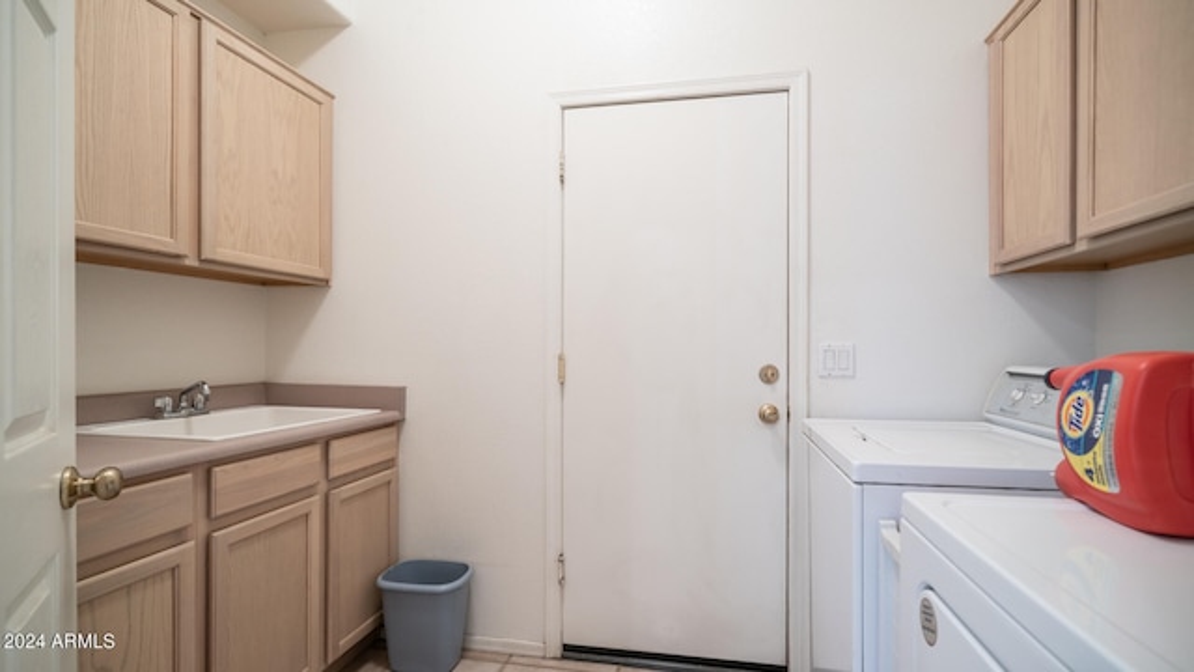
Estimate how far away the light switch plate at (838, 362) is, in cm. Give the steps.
Edge pixels: (816, 360), (855, 360)
Real span ≈ 13.4 cm
Span in pixels = 855 - 816 = 39 px
Focal length ≈ 520 px
Depth = focal length × real span / span in pixels = 520 × 13.4 / 39 = 178.7 cm
